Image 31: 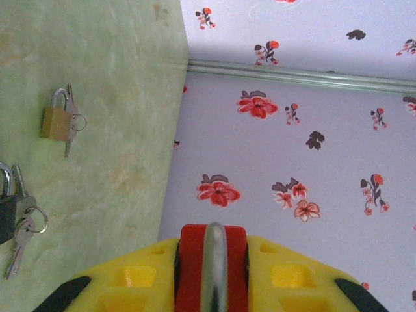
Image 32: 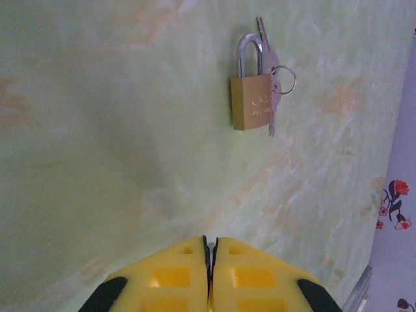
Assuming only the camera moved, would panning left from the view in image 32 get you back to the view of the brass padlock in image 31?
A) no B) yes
A
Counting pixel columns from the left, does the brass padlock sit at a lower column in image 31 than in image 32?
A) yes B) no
A
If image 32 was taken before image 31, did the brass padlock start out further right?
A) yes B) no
A
